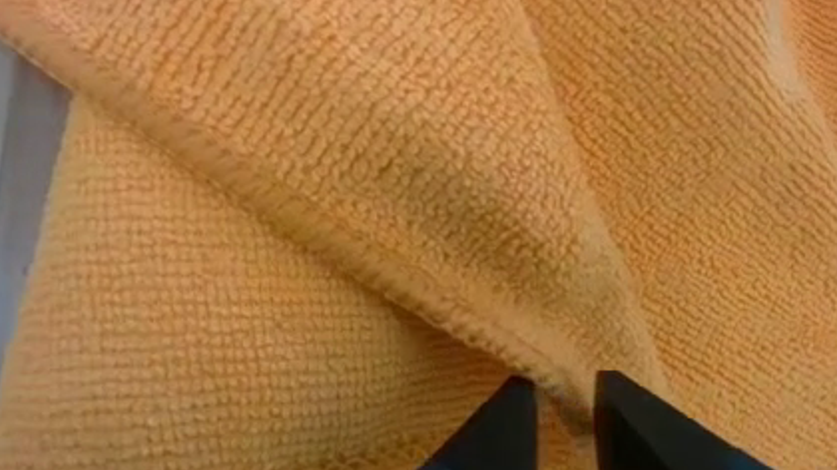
Determine how far the end effector tips are from the orange towel seen at [560, 367].
=> 7 mm
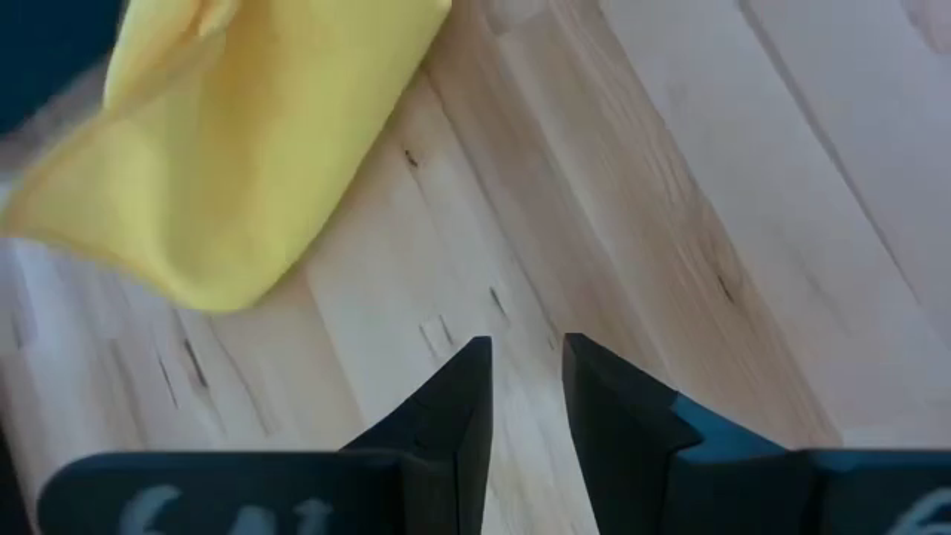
Determine how far the end effector tips are from the yellow towel seen at [239, 149].
Options: 168 mm | 306 mm
=> 168 mm
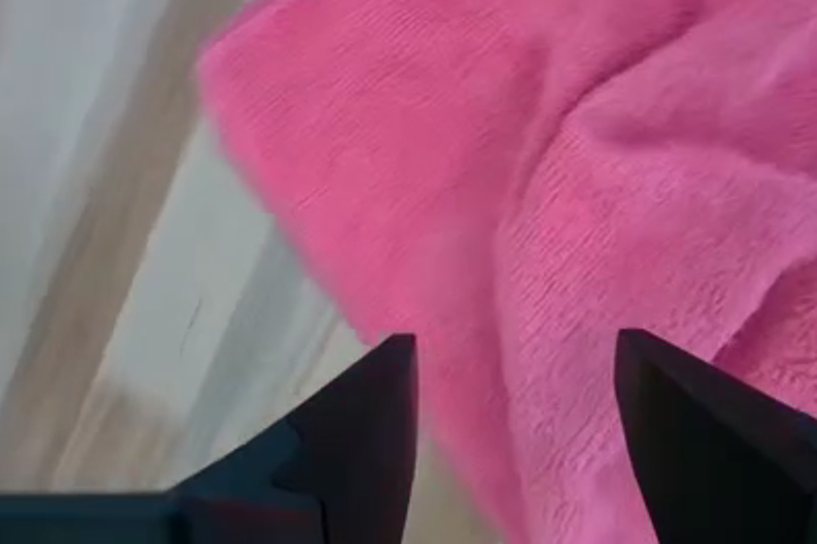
Determine how far the end effector tips are from the pink towel seen at [693, 137].
Options: 67 mm | 133 mm
=> 133 mm
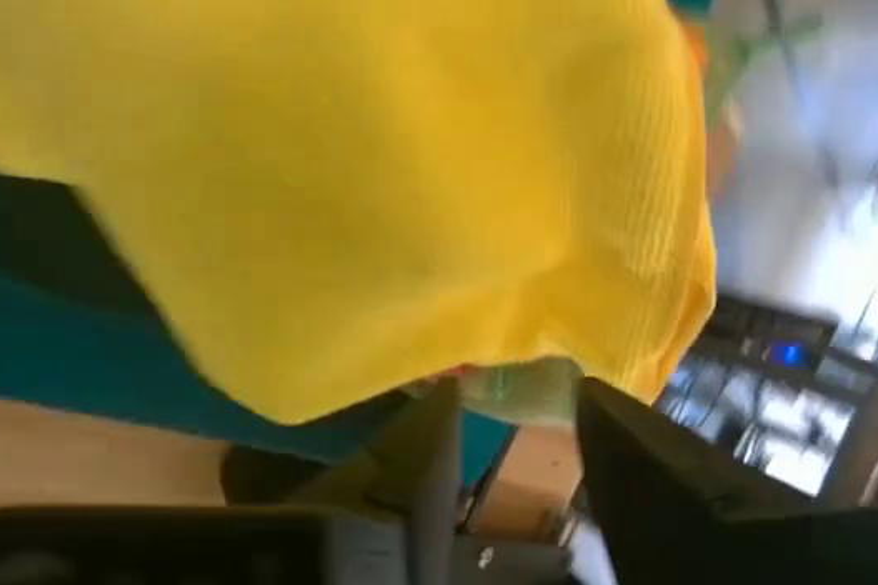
Determine how far the end effector tips are from the teal bin seen at [32, 349].
Options: 68 mm | 116 mm | 199 mm
=> 116 mm
